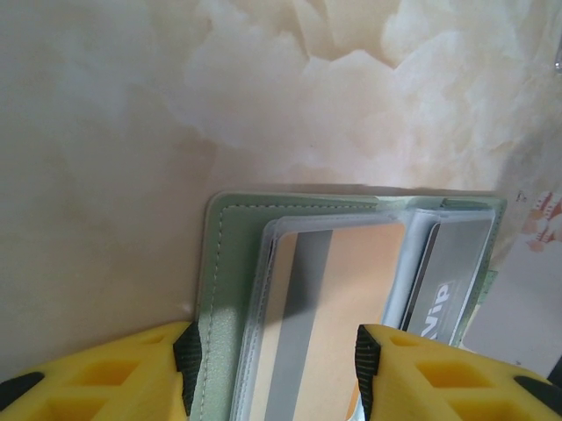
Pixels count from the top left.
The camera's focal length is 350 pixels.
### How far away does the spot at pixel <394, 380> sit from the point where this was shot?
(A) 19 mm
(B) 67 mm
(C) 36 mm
B

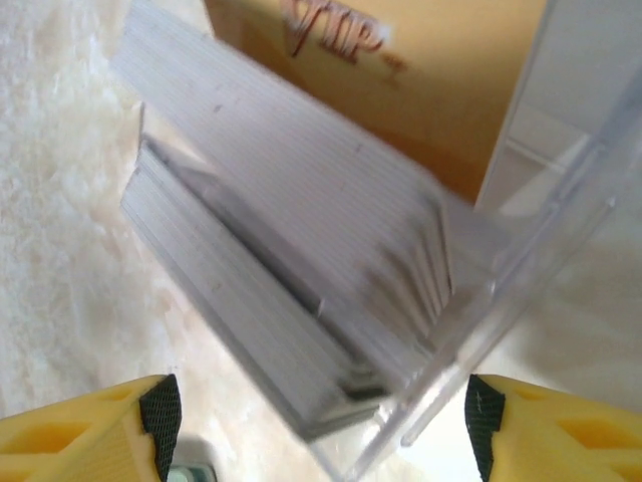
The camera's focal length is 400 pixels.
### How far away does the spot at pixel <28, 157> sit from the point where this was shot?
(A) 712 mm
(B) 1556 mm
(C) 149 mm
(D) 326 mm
D

